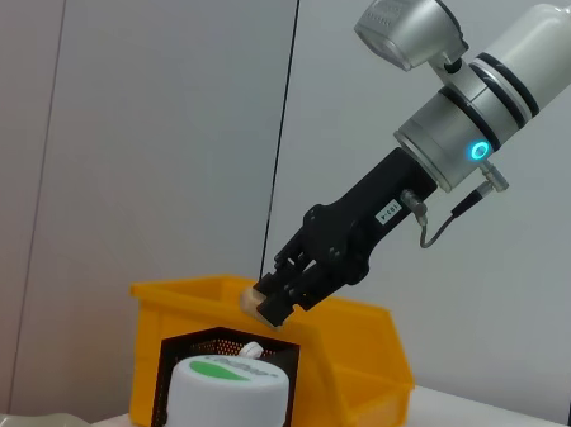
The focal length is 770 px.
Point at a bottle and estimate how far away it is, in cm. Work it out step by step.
Pixel: (227, 403)
Edges: (168, 413), (285, 417)
Span in the image = sqrt((285 - 168)^2 + (417 - 413)^2) = 117 px
True span: about 3.1 cm
Depth = focal length * true span / span in the image = 770 * 3.1 / 117 = 20.4 cm
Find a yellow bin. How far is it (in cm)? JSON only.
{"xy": [354, 379], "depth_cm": 68.6}
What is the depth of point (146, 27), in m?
0.736
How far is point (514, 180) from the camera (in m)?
0.891
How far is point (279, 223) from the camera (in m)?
0.995
